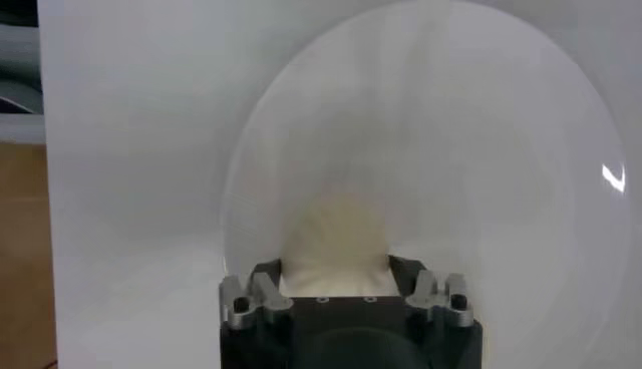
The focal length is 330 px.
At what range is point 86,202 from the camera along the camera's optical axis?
218 millimetres

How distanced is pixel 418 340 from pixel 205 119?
0.187 m

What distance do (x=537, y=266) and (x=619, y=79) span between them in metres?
0.172

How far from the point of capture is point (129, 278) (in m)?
0.225

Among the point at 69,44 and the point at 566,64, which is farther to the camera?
the point at 566,64

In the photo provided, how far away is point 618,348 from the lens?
0.295m

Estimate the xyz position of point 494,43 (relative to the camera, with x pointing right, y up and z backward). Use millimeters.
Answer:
(127, 110, -245)

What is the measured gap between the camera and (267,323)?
0.147m

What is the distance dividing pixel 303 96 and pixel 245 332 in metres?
0.156

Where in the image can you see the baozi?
[336,236]

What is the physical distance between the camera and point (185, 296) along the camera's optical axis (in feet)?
0.759

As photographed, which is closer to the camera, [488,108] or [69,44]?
[69,44]

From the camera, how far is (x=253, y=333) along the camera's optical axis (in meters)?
0.140

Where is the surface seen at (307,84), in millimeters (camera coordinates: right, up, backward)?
(-11, 74, -230)

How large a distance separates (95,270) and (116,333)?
0.152 feet

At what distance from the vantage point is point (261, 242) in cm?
23.8

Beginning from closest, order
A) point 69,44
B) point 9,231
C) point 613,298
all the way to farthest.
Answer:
1. point 69,44
2. point 613,298
3. point 9,231

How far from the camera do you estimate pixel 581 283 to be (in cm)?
27.9
